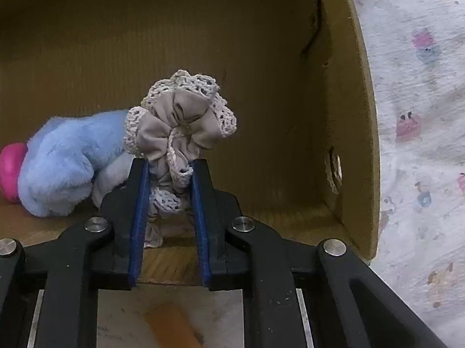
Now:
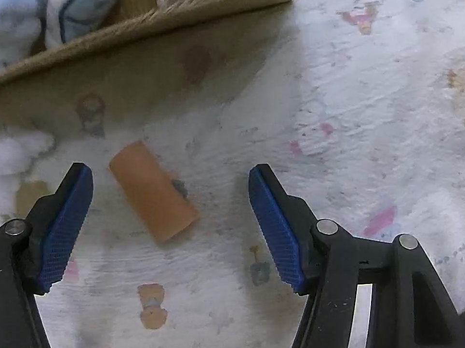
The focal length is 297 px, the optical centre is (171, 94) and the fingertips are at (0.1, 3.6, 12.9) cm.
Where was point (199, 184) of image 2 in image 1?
[217, 339]
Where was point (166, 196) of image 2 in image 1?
[189, 344]
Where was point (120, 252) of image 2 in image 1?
out of view
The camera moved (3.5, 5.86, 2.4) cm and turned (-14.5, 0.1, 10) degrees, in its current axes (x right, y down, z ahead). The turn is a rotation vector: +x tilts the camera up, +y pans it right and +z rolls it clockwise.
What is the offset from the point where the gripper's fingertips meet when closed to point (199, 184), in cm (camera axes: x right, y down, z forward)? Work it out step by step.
Match in image 1: (217, 339)
Lens distortion: too large to triangulate
Depth ≈ 13.9 cm
Right of the camera ≈ 1.3 cm
Down from the camera ≈ 4.4 cm
Offset = (right, down, depth) - fingertips = (1.3, 4.4, 13.9) - (0.1, 3.6, 12.9) = (1.2, 0.8, 1.0) cm
Between the fingers? maybe
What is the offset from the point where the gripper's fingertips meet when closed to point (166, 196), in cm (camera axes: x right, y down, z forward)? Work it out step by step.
Match in image 1: (189, 344)
Lens distortion: too large to triangulate
Depth ≈ 13.9 cm
Right of the camera ≈ -0.3 cm
Down from the camera ≈ 5.0 cm
Offset = (right, down, depth) - fingertips = (-0.3, 5.0, 13.9) - (0.1, 3.6, 12.9) = (-0.4, 1.4, 1.0) cm
Between the fingers? maybe
